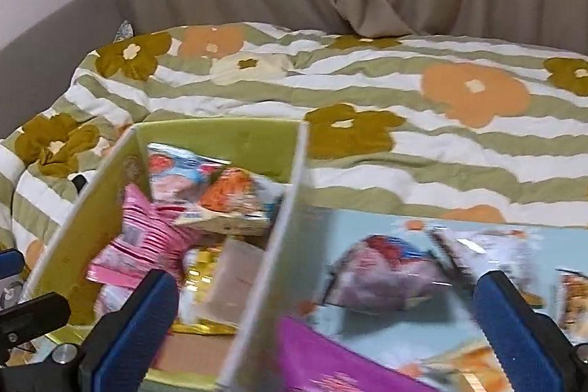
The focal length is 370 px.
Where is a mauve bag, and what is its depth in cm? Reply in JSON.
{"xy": [383, 267], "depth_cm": 32.4}
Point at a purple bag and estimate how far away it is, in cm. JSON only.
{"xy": [340, 381], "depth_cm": 24.7}
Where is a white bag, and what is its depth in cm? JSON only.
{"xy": [490, 248], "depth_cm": 31.0}
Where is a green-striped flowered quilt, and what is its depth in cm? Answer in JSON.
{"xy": [444, 133], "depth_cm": 82.6}
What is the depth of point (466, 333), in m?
0.334
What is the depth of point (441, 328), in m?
0.344
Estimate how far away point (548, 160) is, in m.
0.719
